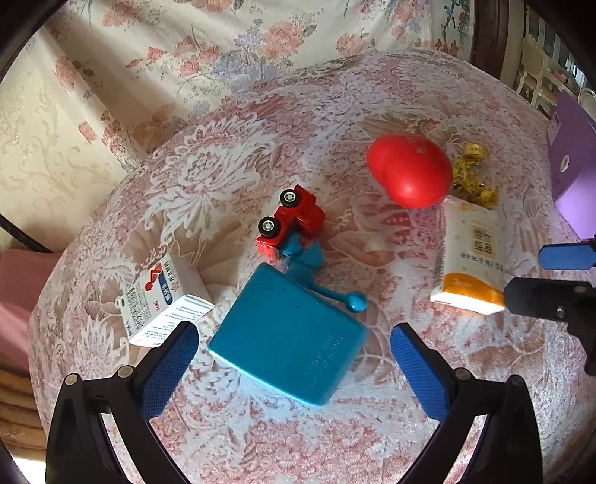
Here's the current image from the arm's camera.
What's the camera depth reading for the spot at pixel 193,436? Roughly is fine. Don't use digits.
thirteen centimetres
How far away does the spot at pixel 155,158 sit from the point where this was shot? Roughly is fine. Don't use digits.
twenty-eight centimetres
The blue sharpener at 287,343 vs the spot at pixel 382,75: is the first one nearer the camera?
yes
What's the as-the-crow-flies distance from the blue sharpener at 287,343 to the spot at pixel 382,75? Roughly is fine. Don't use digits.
thirty-nine centimetres
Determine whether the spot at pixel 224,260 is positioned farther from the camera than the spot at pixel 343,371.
yes
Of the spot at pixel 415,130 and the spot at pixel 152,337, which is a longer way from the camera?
the spot at pixel 415,130
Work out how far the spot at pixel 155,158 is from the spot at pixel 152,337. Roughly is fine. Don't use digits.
twenty-seven centimetres
